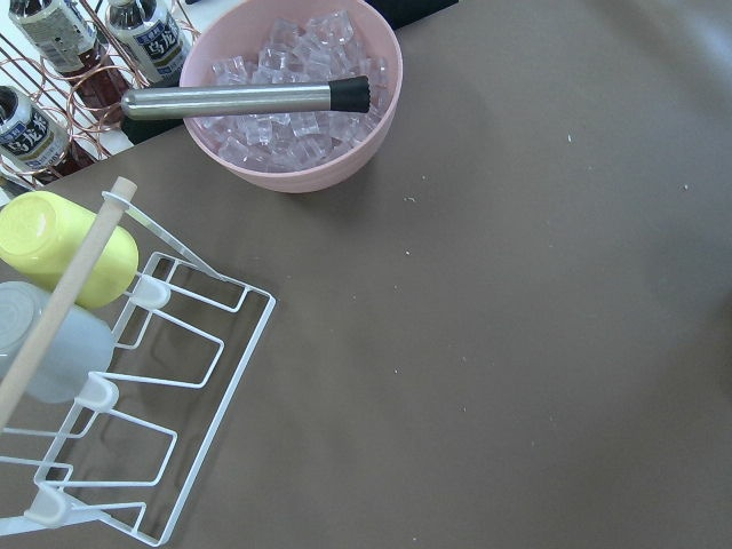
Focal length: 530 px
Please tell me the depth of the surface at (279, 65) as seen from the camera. About 50.7 centimeters.
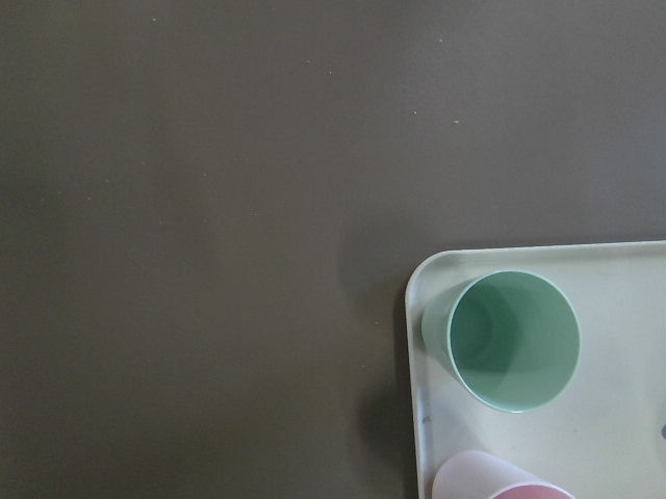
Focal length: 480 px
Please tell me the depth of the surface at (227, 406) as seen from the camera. About 32.2 centimeters.
